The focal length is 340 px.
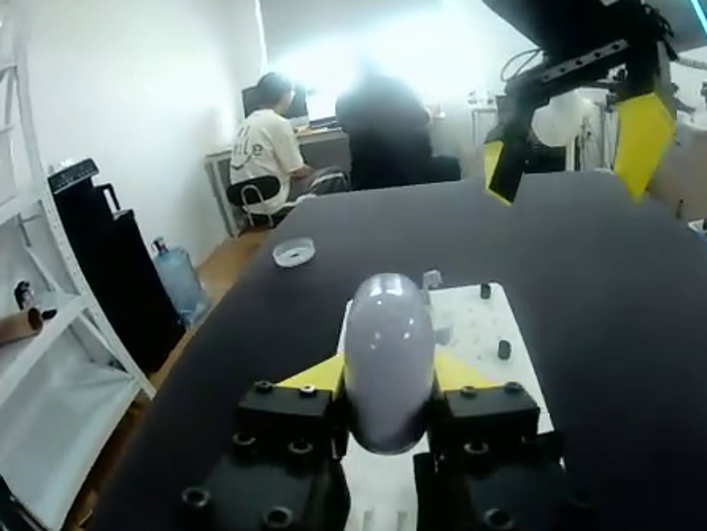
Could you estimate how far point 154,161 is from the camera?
180.0 centimetres

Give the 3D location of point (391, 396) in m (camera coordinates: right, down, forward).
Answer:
(0.009, 0.034, 0.081)

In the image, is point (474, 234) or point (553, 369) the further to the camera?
point (474, 234)

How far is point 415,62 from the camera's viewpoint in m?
2.232

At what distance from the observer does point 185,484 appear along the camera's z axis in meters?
0.193

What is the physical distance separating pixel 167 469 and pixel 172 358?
58.62 inches

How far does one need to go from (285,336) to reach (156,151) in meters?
2.062

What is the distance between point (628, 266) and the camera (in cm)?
28.8

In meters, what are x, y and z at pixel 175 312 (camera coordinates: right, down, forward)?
(-0.920, 0.259, 1.547)

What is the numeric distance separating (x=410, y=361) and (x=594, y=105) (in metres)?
2.700

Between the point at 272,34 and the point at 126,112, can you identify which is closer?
the point at 126,112

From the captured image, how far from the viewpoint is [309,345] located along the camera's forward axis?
31.3 centimetres

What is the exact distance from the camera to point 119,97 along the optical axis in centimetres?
145.0

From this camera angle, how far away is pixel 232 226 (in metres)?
2.547

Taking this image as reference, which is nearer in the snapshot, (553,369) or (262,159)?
(553,369)

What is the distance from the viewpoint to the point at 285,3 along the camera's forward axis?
216.0cm

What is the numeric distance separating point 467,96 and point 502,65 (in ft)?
1.879

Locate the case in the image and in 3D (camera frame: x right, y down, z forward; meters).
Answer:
[388, 356], at (0.008, 0.022, 0.078)
